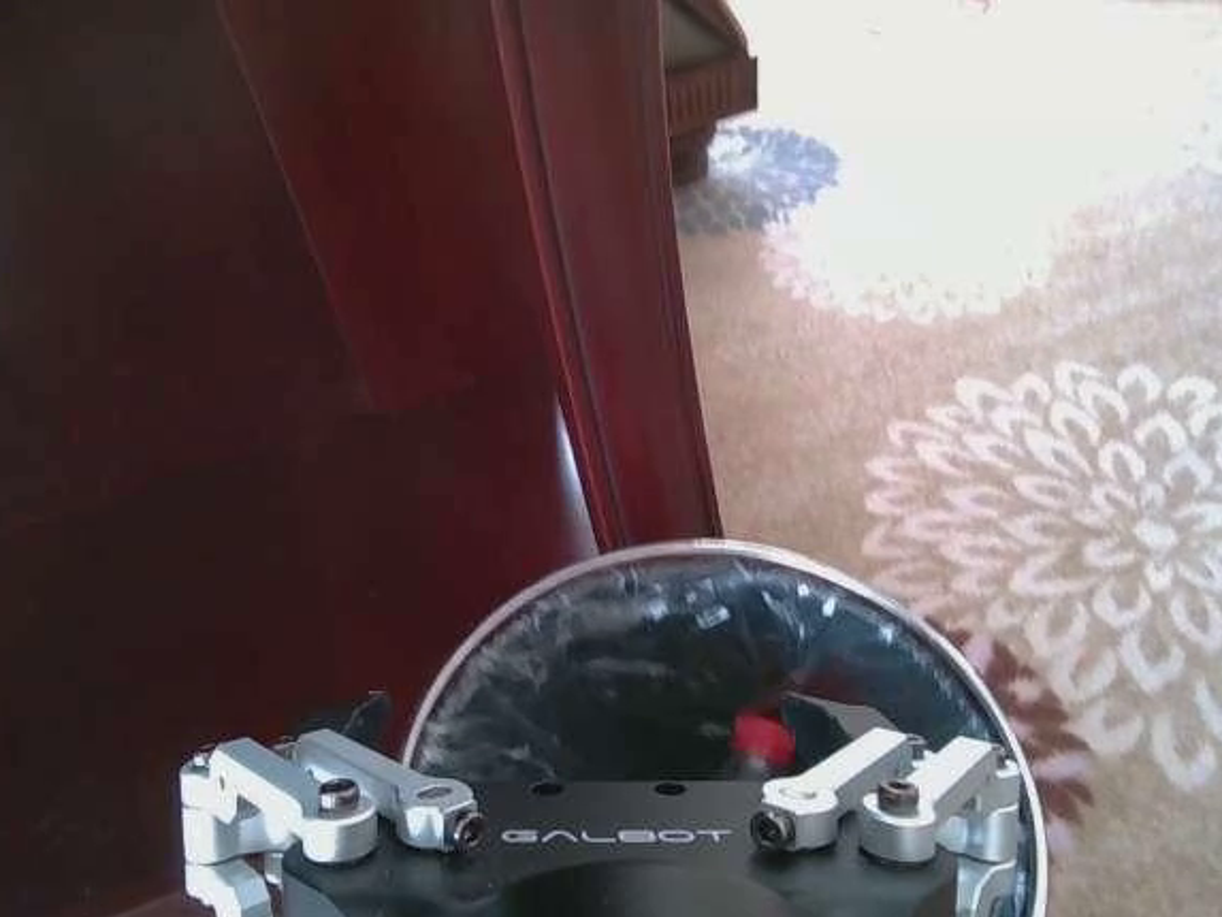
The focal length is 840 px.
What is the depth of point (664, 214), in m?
0.384
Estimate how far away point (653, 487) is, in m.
0.464
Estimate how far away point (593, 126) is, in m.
0.352
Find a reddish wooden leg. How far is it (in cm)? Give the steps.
Location: (611, 363)
Endpoints: (542, 276), (680, 260)
Span in the image = √((680 - 542)² + (276 - 260)²) = 139 px
Actual span ≈ 6.8 cm
Distance from the camera = focal length · actual span / span in the image = 840 · 6.8 / 139 = 41.1 cm
